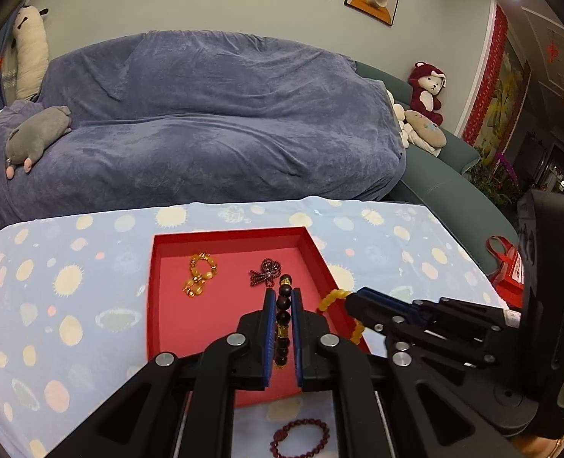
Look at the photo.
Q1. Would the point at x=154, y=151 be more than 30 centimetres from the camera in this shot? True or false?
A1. true

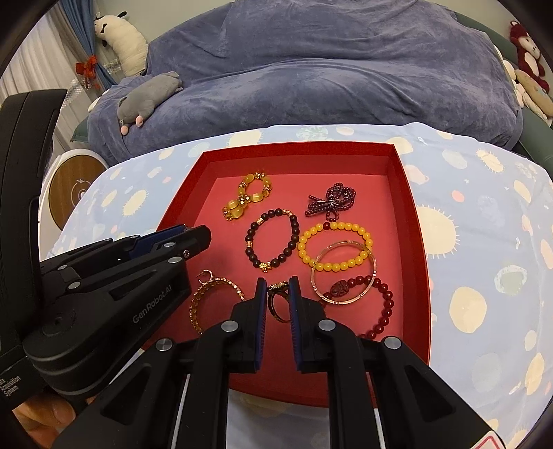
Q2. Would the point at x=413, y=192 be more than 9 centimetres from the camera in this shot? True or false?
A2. true

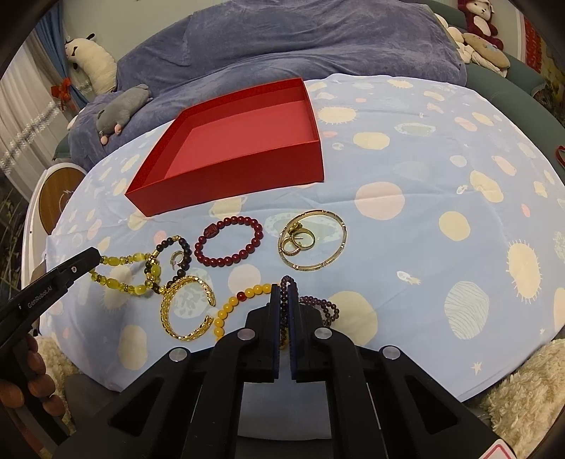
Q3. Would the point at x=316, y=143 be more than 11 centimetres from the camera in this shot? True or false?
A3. true

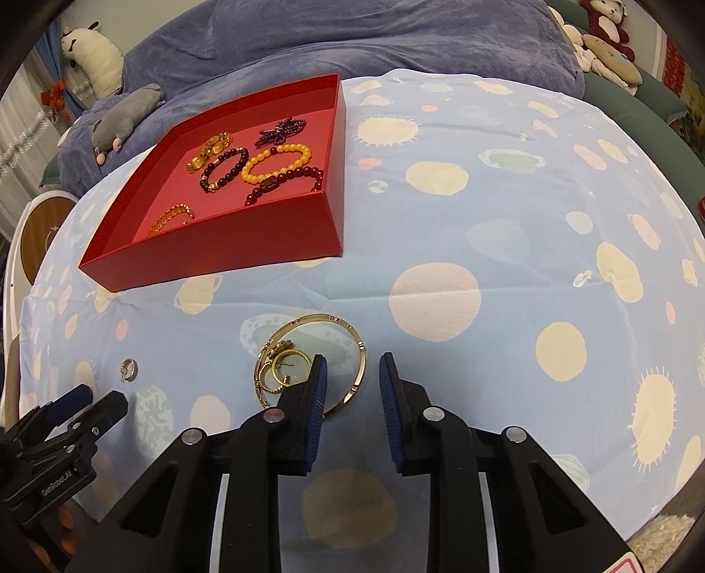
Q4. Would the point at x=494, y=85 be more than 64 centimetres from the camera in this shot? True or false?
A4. false

